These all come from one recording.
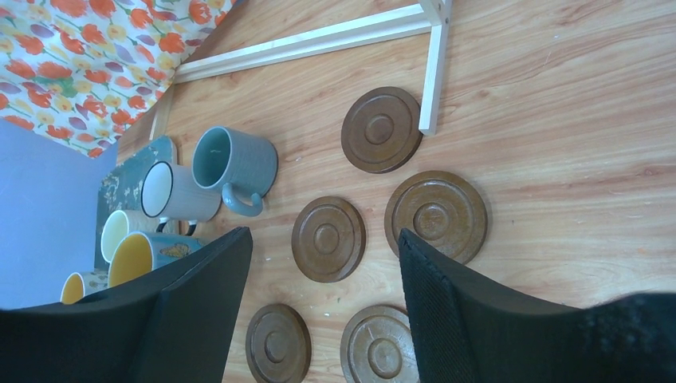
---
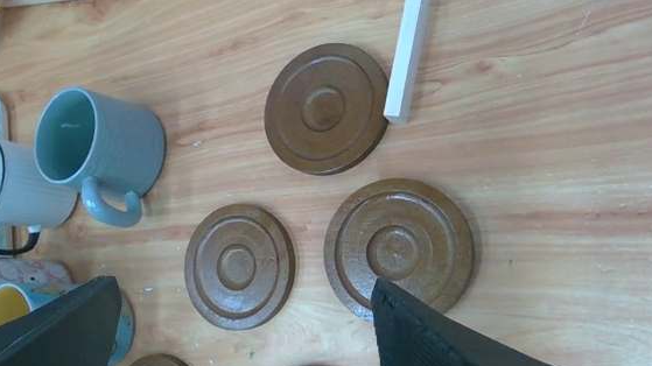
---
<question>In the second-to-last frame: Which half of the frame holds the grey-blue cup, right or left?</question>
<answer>Left</answer>
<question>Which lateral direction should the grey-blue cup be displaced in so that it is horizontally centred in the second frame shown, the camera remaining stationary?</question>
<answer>Right</answer>
